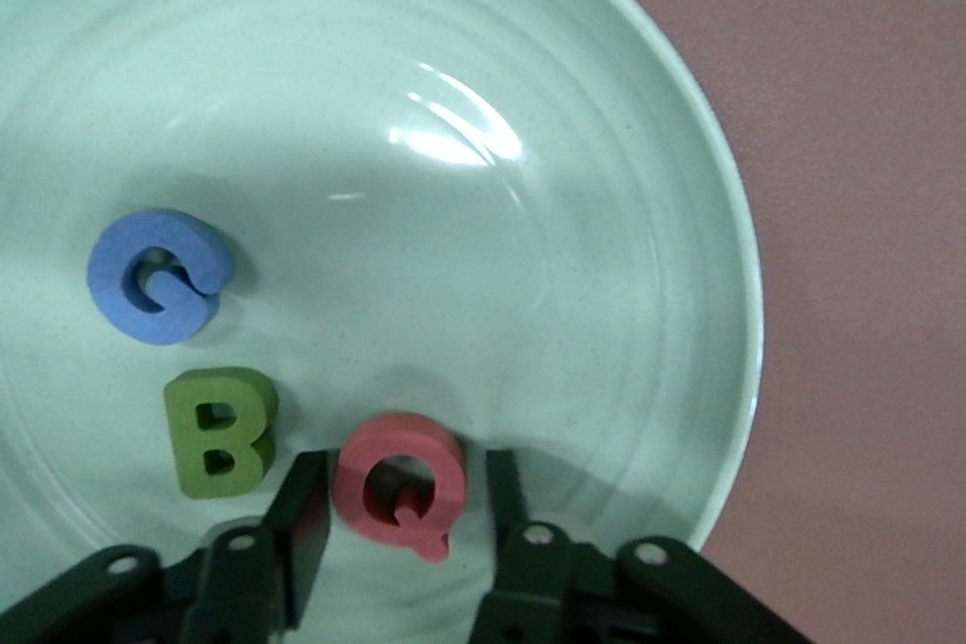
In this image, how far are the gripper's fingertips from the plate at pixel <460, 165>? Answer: Around 8.3 centimeters to the plate at pixel <460, 165>.
